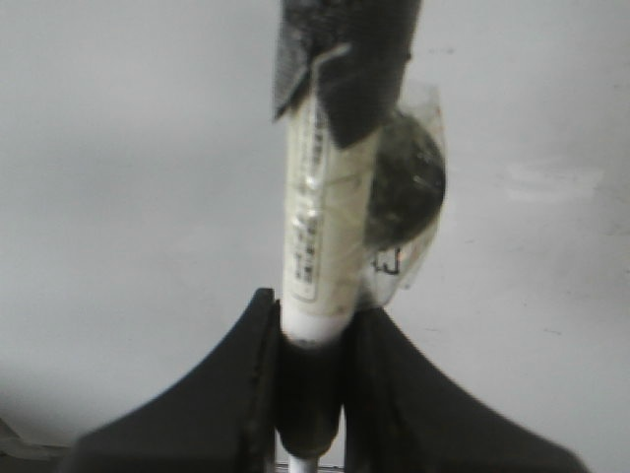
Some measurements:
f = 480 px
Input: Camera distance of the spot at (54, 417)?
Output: Somewhere near 0.296m.
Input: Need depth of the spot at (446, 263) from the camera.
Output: The camera is 0.177m from the spot at (446, 263).
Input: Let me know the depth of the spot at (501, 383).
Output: It's roughly 0.227m from the lens.
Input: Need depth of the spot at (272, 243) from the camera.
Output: It's 0.177m away.
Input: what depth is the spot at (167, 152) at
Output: The depth is 0.154m.
